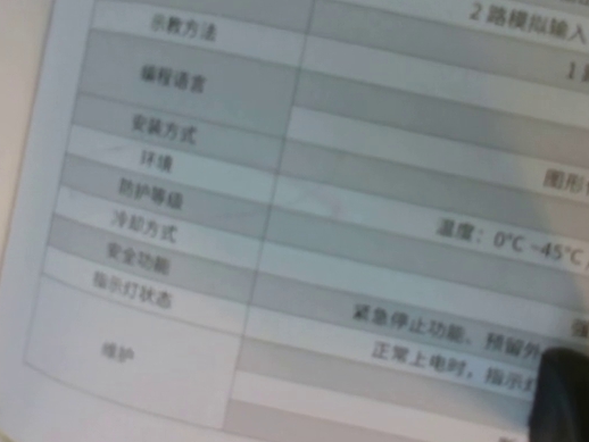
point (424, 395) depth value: 0.121 m.
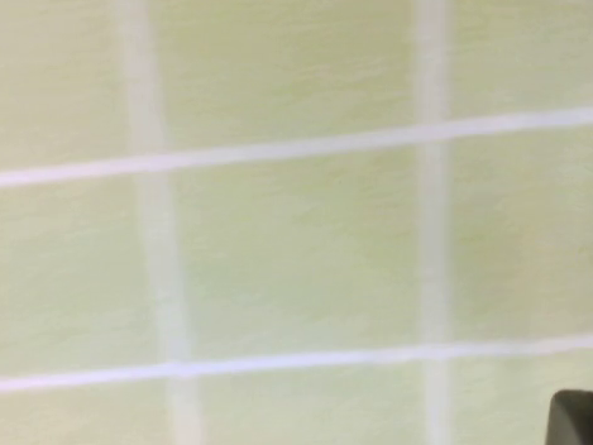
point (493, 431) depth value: 0.148 m.
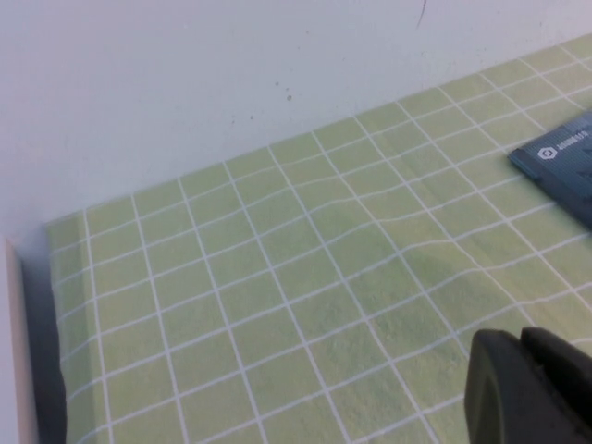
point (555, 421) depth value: 0.077 m.
